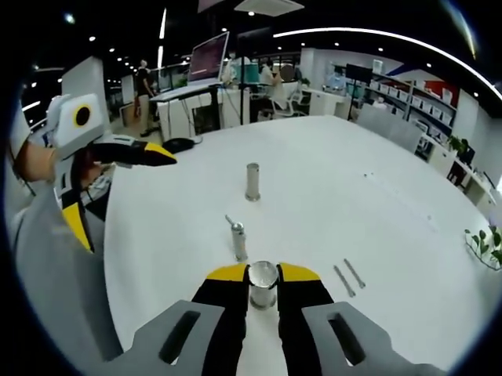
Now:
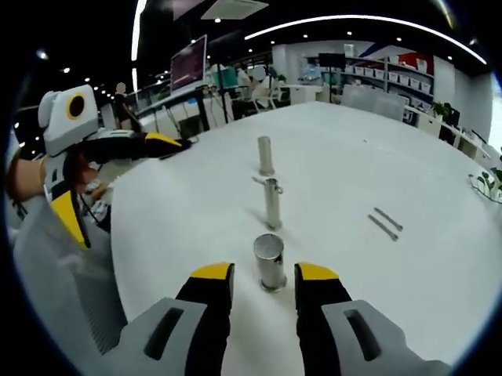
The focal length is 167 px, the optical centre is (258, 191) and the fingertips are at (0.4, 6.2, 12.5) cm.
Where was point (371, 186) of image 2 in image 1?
[351, 232]
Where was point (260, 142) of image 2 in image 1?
[249, 170]
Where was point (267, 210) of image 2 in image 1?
[234, 247]
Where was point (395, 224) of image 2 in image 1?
[359, 280]
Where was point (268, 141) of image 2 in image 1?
[257, 170]
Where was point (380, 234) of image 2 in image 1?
[340, 287]
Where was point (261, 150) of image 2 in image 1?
[249, 177]
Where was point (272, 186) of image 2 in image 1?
[238, 232]
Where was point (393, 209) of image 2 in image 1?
[363, 262]
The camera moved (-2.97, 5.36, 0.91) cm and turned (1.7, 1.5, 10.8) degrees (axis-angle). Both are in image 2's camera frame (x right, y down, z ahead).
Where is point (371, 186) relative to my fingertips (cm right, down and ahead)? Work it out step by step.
In image 1: (351, 232)
Lens distortion: too large to triangulate
Depth ≈ 22.8 cm
Right of the camera ≈ 18.4 cm
Down from the camera ≈ -0.8 cm
Offset = (right, down, depth) − fingertips = (18.4, -0.8, 22.8) − (0.4, 6.2, 12.5) = (18.0, -7.0, 10.3) cm
Between the fingers? no
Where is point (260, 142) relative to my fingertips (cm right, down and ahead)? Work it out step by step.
In image 1: (249, 170)
Lens distortion: small
Without the rotation = (249, 170) rotated by (-1.7, -1.5, -10.8) degrees = (241, 177)
Parallax in y = 177 − 142 = 35 px
Pixels from centre = 177 − 191 = -14 px
Depth = (focal length × move down − pixels from centre × move ahead) ÷ parallax = (167 × 5.36 − (-14) × 0.91) ÷ 35 = (895.12 − (-12.74)) ÷ 35 = 907.86 ÷ 35 = 25.9 cm
Right of the camera ≈ 0.3 cm
Down from the camera ≈ -7.8 cm
Offset = (right, down, depth) − fingertips = (0.3, -7.8, 25.9) − (0.4, 6.2, 12.5) = (-0.1, -14.0, 13.4) cm
Between the fingers? no
